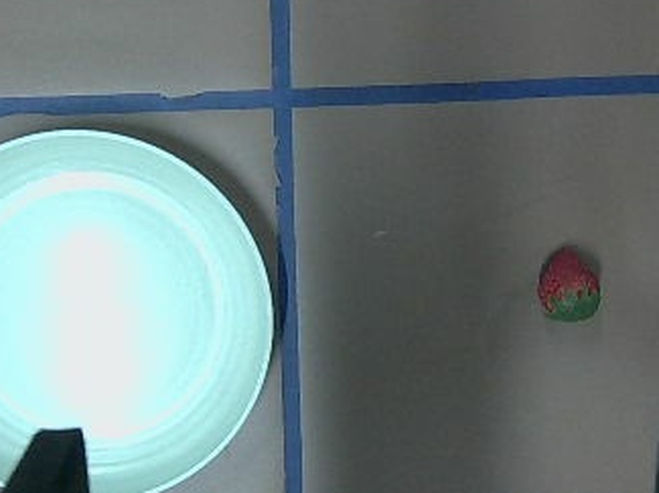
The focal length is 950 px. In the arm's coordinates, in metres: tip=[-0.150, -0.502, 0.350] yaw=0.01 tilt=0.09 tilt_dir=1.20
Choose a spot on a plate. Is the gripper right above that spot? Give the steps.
Plate: at (80, 283)
Going straight down, the gripper lands at: (317, 222)
Gap right in the picture ≈ -0.125 m
Gap up in the picture ≈ -0.030 m
Picture right, in the arm's axes = (cos(yaw), sin(yaw)) = (cos(0.01), sin(0.01)) = (1.000, 0.010)
Picture up, in the arm's axes = (-sin(yaw), cos(yaw)) = (-0.010, 1.000)
Move = gap right × picture right + gap up × picture up = -0.125 × (1.000, 0.010) + (-0.030) × (-0.010, 1.000) = (-0.125, -0.031) m
New position = tip + move = (-0.150, -0.502) + (-0.125, -0.031) = (-0.275, -0.533) m
Distance to move = √((-0.125)² + (-0.031)²) = 0.129 m
Lined up (within 0.02 m)? 0.129 ≥ 0.02, so no
